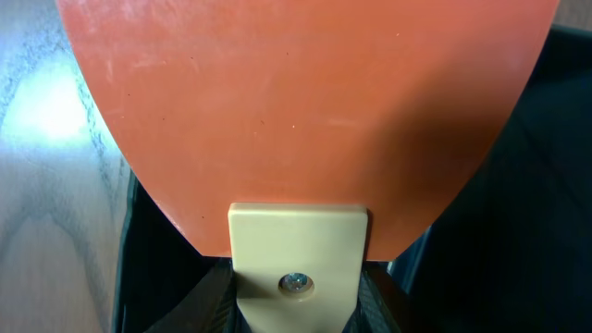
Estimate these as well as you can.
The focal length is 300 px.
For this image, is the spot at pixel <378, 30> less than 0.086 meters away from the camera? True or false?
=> true
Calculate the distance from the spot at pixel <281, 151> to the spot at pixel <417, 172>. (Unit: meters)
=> 0.031 meters or so.
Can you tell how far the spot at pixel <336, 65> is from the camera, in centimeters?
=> It's 5.9 centimeters away.
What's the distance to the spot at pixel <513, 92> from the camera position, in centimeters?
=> Close to 6.1 centimeters.
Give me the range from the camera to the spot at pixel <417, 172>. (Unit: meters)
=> Depth: 0.068 meters.
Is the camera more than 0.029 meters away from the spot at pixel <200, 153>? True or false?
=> true
